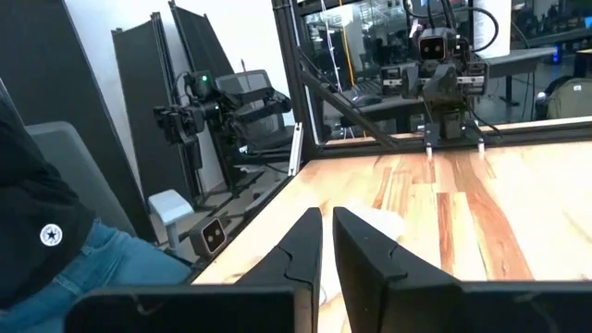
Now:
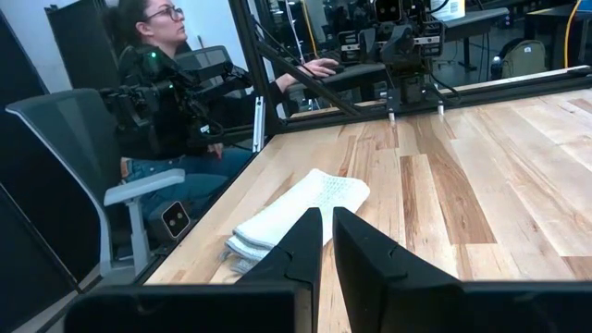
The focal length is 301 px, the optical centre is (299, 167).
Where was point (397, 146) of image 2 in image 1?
[434, 182]
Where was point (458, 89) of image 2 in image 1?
[500, 127]
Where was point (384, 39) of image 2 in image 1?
[427, 76]
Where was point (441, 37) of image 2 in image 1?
[485, 77]
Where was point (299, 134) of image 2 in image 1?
[334, 161]
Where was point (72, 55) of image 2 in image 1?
[128, 72]
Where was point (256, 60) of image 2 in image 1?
[298, 88]
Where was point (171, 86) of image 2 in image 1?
[217, 107]
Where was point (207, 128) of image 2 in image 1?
[246, 148]
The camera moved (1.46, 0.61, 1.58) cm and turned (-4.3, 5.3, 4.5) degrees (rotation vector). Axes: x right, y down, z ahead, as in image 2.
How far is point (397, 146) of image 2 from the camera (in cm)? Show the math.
Match in image 1: (434, 182)
Lens distortion: small
Corrected for the turn = (434, 182) rotated by (4.3, -5.3, -4.5) degrees = (402, 150)
Shift in x = 402 − 397 = 5 px, too small to triangulate
Depth ≈ 56.7 cm
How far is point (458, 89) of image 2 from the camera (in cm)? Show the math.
Match in image 1: (500, 127)
Lens distortion: small
Corrected for the turn = (500, 127) rotated by (4.3, -5.3, -4.5) degrees = (460, 93)
Shift in y = 93 − 89 = 4 px, too small to triangulate
Depth ≈ 73.2 cm
